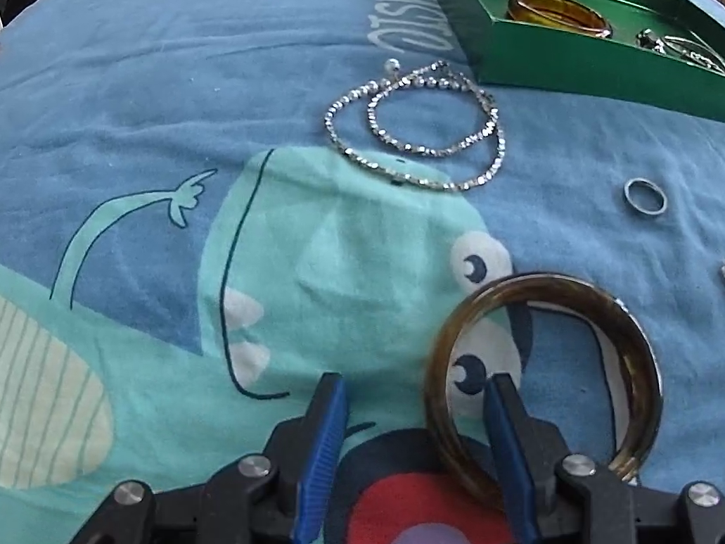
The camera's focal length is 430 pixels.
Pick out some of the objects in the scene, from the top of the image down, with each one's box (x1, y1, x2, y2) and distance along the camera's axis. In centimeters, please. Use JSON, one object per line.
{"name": "silver bracelet", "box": [367, 60, 499, 158], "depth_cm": 19.7}
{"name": "brown bangle bracelet", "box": [423, 273, 662, 510], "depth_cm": 12.3}

